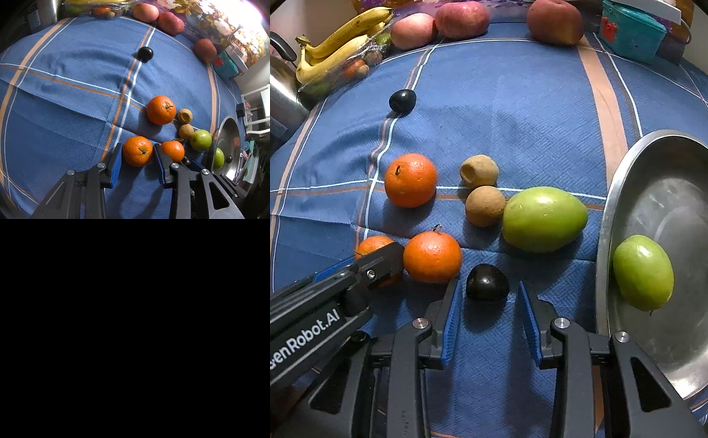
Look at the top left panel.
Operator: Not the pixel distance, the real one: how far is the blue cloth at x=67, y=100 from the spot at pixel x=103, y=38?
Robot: It comes to 13.3 centimeters.
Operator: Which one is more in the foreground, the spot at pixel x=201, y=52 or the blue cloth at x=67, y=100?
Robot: The blue cloth at x=67, y=100, by the look of it.
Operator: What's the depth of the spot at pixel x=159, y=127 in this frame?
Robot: Somewhere near 14.9 centimeters.
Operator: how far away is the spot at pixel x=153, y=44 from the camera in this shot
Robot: 17.7 centimeters, roughly.
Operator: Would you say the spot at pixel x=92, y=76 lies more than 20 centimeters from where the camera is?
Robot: no
